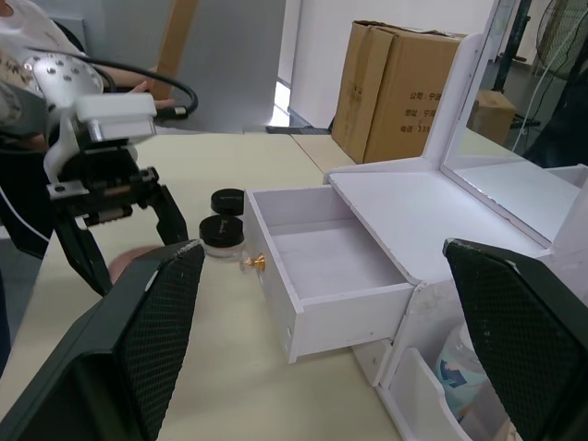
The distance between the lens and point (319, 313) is 21cm.
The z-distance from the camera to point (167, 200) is 30cm.
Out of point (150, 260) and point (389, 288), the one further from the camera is point (389, 288).
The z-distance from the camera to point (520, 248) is 26cm.
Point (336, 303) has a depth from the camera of 22cm.
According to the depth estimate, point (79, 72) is 28cm from the camera.
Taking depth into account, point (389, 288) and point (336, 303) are 4cm apart.
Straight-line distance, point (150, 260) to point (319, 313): 15cm.
